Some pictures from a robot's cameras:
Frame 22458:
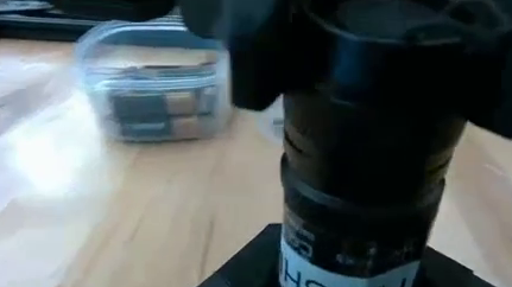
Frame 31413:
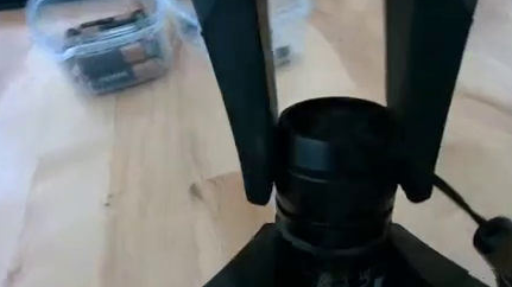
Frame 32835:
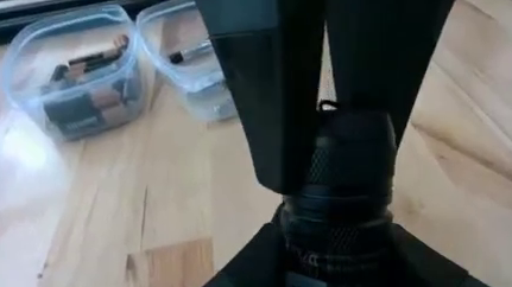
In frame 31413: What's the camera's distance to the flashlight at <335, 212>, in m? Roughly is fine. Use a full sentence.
Along the camera's viewing axis, the flashlight at <335, 212> is 0.08 m out.
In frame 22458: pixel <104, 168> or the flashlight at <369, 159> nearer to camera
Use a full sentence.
Between pixel <104, 168> and the flashlight at <369, 159>, the one that comes first in depth is the flashlight at <369, 159>.
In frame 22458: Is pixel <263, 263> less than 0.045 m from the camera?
no
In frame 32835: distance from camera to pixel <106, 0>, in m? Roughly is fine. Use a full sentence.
The camera's distance to pixel <106, 0> comes out to 0.53 m.
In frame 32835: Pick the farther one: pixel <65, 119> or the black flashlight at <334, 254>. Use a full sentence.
Out of pixel <65, 119> and the black flashlight at <334, 254>, the one further from the camera is pixel <65, 119>.
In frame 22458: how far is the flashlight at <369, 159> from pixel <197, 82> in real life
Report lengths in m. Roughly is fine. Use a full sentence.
distance from pixel <197, 82> to the flashlight at <369, 159> is roughly 0.20 m
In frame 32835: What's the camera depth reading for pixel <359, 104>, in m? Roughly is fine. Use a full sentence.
The depth at pixel <359, 104> is 0.10 m.
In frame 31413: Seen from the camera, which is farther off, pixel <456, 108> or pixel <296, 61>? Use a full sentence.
Of pixel <456, 108> and pixel <296, 61>, the one sitting further away is pixel <296, 61>.
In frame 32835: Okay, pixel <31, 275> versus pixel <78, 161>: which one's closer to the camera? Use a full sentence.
Between pixel <31, 275> and pixel <78, 161>, the one more in the foreground is pixel <31, 275>.
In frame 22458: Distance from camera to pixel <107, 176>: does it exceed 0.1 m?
yes
